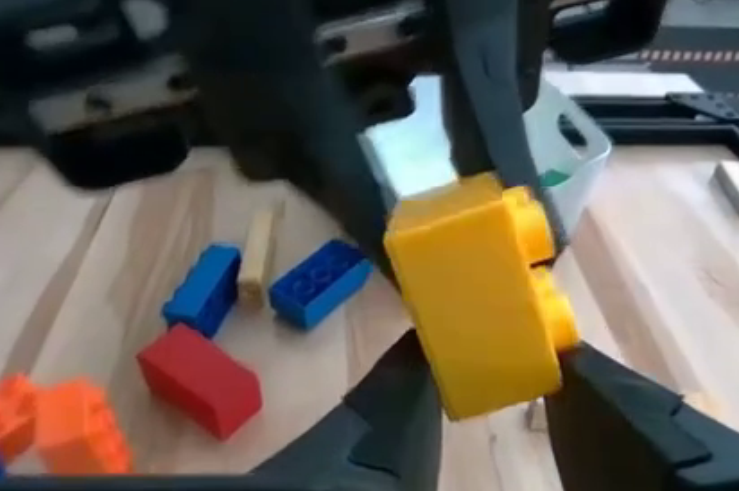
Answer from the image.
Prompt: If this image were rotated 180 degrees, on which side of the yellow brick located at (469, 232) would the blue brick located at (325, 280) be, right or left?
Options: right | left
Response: right

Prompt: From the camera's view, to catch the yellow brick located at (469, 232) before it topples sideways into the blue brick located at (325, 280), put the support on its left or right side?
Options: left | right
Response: left

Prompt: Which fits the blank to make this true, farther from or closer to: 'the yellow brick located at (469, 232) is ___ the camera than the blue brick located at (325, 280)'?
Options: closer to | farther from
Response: closer to

